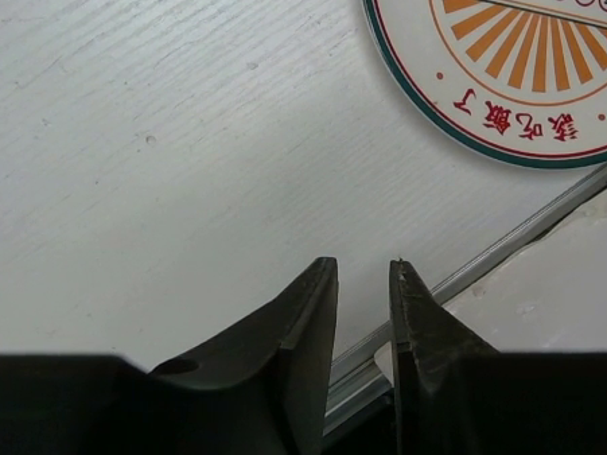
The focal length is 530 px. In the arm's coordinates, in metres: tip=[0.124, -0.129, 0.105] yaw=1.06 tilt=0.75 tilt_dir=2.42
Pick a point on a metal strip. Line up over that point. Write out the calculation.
Metal strip: at (358, 382)
Going straight down, the gripper lands at: (330, 218)
Offset right in the picture ≈ 0.013 m
Offset up in the picture ≈ -0.082 m
Picture right, in the arm's axes = (cos(yaw), sin(yaw)) = (cos(1.06), sin(1.06)) = (0.489, 0.872)
Picture up, in the arm's axes = (-sin(yaw), cos(yaw)) = (-0.872, 0.489)
Move = offset right · picture right + offset up · picture up = 0.013 · (0.489, 0.872) + (-0.082) · (-0.872, 0.489) = (0.078, -0.029) m
Goal = tip + move = (0.124, -0.129) + (0.078, -0.029) = (0.202, -0.158) m
Distance to move = √(0.078² + (-0.029)²) = 0.083 m
Lined up to begin with (within 0.02 m)? 0.083 ≥ 0.02, so no
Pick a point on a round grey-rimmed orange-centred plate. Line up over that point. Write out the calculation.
Round grey-rimmed orange-centred plate: at (553, 19)
Going straight down, the gripper lands at: (330, 218)
Offset right in the picture ≈ 0.101 m
Offset up in the picture ≈ 0.089 m
Picture right, in the arm's axes = (cos(yaw), sin(yaw)) = (cos(1.06), sin(1.06)) = (0.489, 0.872)
Picture up, in the arm's axes = (-sin(yaw), cos(yaw)) = (-0.872, 0.489)
Move = offset right · picture right + offset up · picture up = 0.101 · (0.489, 0.872) + 0.089 · (-0.872, 0.489) = (-0.028, 0.132) m
Goal = tip + move = (0.124, -0.129) + (-0.028, 0.132) = (0.096, 0.003) m
Distance to move = √((-0.028)² + 0.132²) = 0.135 m
Lined up to begin with (within 0.02 m)? 0.135 ≥ 0.02, so no
